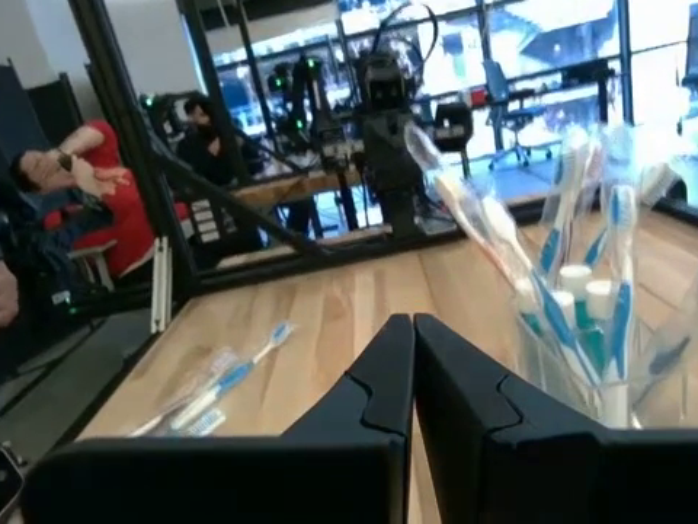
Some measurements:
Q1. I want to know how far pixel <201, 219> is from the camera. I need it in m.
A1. Roughly 1.81 m.

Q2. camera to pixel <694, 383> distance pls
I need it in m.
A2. About 0.34 m from the camera.

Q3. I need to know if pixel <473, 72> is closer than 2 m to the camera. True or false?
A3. false

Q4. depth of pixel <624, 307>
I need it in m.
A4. Roughly 0.28 m from the viewpoint.

